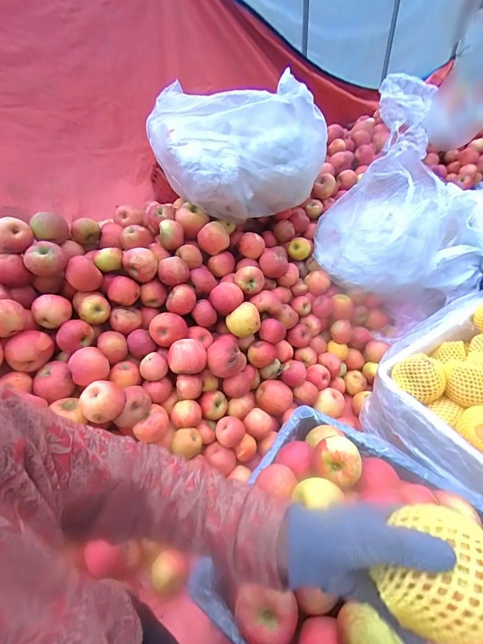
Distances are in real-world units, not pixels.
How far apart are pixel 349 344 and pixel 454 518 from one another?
760 millimetres

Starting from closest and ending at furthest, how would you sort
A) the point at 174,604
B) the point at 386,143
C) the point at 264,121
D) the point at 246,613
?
the point at 246,613, the point at 174,604, the point at 264,121, the point at 386,143

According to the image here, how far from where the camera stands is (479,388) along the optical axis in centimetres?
60.6

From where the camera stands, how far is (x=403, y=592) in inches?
8.91

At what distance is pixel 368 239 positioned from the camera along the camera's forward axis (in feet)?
3.043

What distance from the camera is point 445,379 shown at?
24.43 inches

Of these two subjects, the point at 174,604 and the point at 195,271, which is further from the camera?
the point at 195,271

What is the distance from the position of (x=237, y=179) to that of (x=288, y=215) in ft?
0.916

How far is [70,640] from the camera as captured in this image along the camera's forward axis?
0.632 feet

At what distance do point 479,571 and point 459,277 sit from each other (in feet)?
3.096

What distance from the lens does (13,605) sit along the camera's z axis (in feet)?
0.555

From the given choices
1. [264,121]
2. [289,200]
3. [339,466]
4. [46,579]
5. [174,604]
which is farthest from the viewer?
[289,200]

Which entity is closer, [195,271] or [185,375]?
[185,375]

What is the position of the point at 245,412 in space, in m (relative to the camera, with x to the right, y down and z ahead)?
(0.011, 0.224, 0.769)

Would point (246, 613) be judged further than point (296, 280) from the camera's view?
No

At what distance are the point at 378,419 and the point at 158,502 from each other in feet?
1.975

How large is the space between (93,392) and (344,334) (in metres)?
0.699

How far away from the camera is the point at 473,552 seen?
22.8 cm

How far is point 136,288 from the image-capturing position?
76.5 centimetres

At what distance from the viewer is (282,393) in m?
0.828

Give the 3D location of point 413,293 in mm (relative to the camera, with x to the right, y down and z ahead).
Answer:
(557, -93, 1004)

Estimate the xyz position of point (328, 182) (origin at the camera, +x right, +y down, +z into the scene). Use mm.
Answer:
(305, -490, 1093)

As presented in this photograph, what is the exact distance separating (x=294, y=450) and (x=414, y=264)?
685 mm
